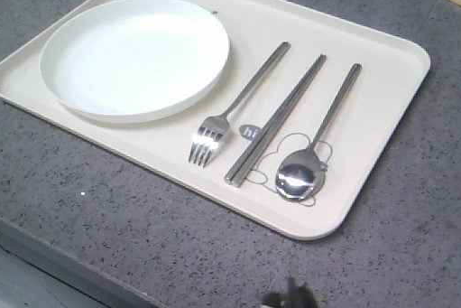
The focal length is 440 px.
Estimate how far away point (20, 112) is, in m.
0.422
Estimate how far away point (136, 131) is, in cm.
40.5
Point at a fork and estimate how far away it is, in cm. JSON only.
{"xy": [215, 127], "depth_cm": 38.7}
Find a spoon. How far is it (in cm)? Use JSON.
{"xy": [300, 173], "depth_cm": 37.6}
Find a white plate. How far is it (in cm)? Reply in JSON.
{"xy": [134, 60], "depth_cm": 45.7}
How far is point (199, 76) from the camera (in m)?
0.440
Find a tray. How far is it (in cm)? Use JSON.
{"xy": [259, 23], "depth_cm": 49.4}
